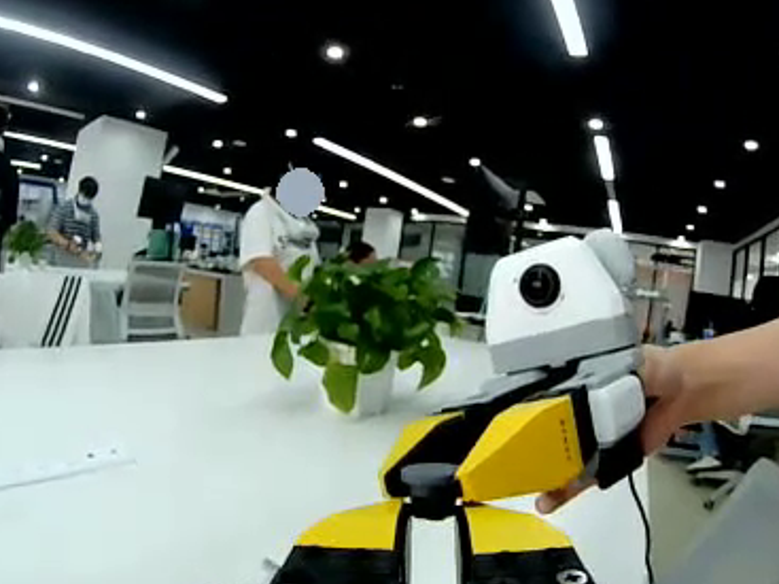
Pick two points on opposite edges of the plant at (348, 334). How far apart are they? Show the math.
Physical size ≈ 27.7 cm
Endpoints: (277, 334), (438, 334)
Apparent size = 438 − 277 = 161 px
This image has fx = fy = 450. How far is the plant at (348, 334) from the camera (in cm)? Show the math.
Depth = focal length × physical size / apparent size = 450 × 27.7 / 161 = 77.4 cm
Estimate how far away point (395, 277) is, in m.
0.768
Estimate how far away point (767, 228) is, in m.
4.363
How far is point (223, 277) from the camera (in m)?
4.522
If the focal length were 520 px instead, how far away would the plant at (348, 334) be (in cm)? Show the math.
Depth = focal length × physical size / apparent size = 520 × 27.7 / 161 = 89.5 cm
